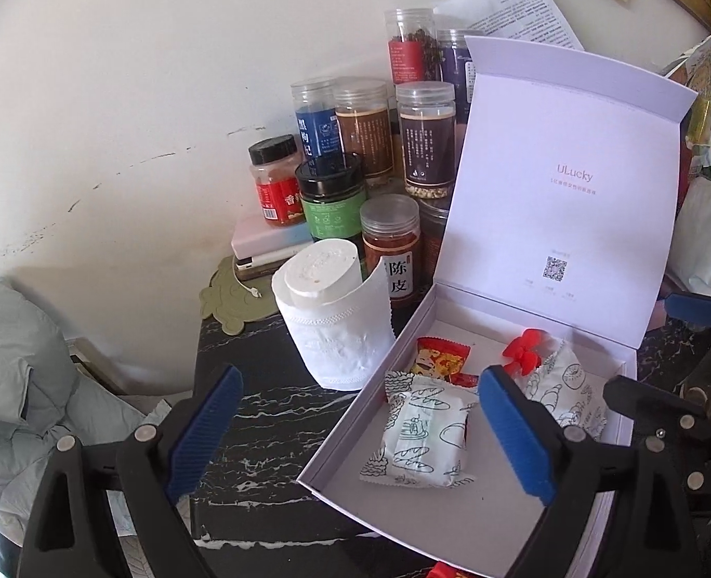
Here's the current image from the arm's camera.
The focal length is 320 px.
(1) How far away from the viewer does pixel (541,205) sit?
Solution: That's 24.3 centimetres.
(2) How far away from the viewer does pixel (278,407) sit?
Solution: That's 29.7 centimetres.
(3) How far away from the viewer does pixel (505,297) sit?
Solution: That's 27.4 centimetres.
